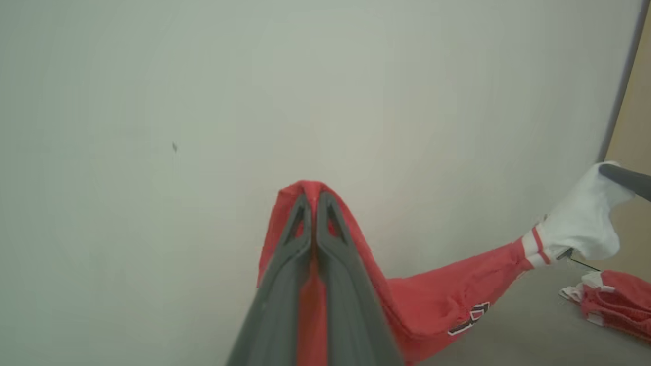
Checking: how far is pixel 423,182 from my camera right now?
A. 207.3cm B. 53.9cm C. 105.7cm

B

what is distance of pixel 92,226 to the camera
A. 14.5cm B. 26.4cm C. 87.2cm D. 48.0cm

B

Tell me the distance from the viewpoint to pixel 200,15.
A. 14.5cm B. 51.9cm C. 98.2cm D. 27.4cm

D

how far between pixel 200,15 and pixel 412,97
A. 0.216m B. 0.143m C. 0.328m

C

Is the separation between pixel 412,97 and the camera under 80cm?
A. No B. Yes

B

